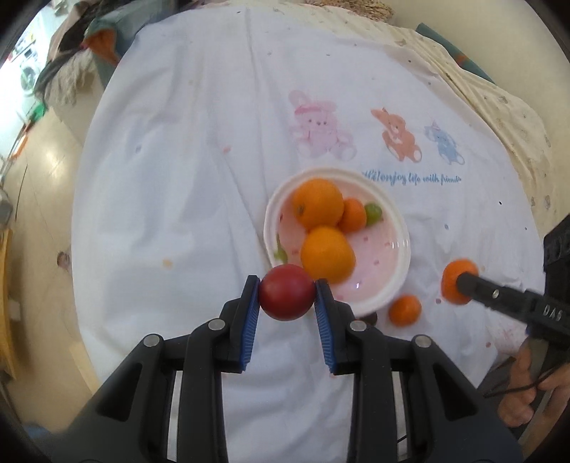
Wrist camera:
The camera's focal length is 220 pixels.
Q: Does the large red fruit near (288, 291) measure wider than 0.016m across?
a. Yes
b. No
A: a
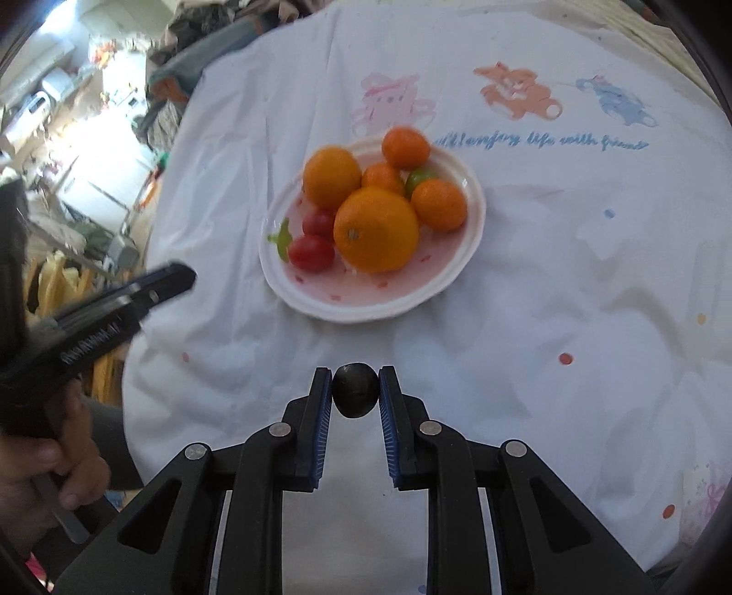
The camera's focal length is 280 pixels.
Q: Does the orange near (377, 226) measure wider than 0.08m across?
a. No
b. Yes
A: a
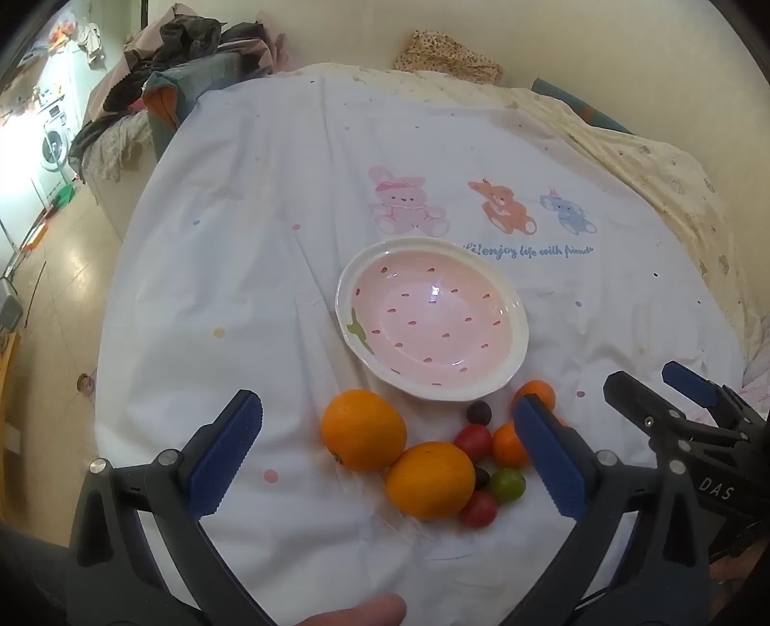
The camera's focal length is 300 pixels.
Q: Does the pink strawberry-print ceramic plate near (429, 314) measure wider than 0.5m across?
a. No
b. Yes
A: a
